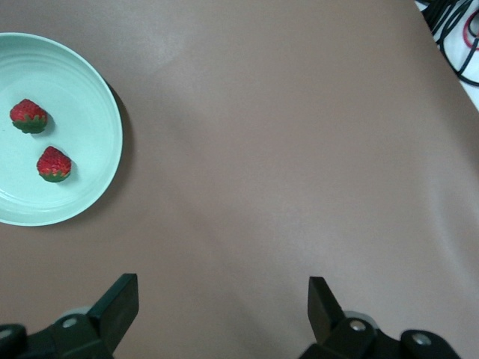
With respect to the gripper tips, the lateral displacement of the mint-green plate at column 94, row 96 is 152 mm left.
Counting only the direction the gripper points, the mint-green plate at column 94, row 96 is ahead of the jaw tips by 167 mm.
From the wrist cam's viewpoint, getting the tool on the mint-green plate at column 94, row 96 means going up.
